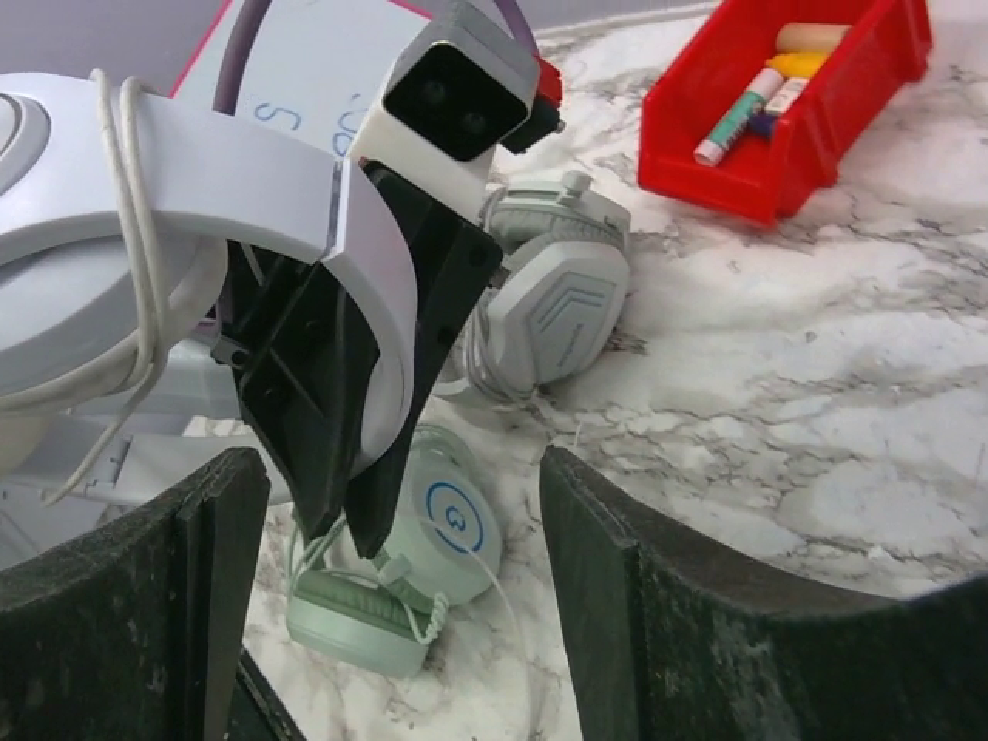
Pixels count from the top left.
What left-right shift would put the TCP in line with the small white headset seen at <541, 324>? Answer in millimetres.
For the small white headset seen at <541, 324>: 84 millimetres to the right.

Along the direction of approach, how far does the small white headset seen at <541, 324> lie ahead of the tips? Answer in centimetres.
Roughly 23.3 centimetres ahead of the tips.

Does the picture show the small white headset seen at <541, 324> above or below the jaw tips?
The small white headset seen at <541, 324> appears above the jaw tips in the picture.

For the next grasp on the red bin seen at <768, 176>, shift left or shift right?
That's right.

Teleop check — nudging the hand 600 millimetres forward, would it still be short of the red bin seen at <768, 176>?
No.

